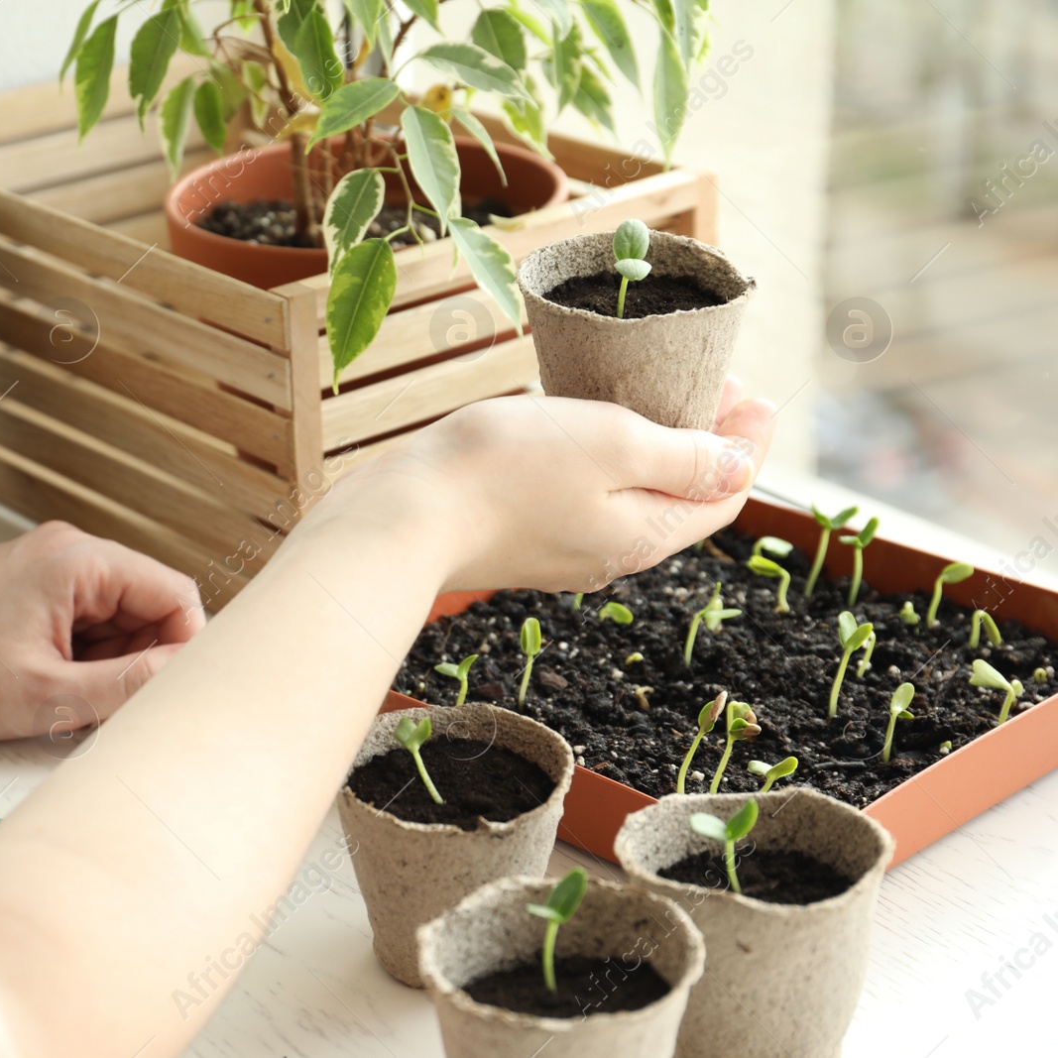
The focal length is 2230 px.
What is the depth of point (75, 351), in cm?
87.5
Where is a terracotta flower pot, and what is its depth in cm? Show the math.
Location: (277, 185)
Edge pixels: (169, 227), (565, 174)
Span in the image = √((565 − 169)² + (227 − 174)²) = 400 px
Physical span ≈ 16.0 cm
Distance = focal length × physical span / span in the image = 2230 × 16.0 / 400 = 89.2 cm
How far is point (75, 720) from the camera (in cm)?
76.3
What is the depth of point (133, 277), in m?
0.82
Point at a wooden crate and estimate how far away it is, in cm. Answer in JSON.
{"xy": [208, 348], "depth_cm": 79.5}
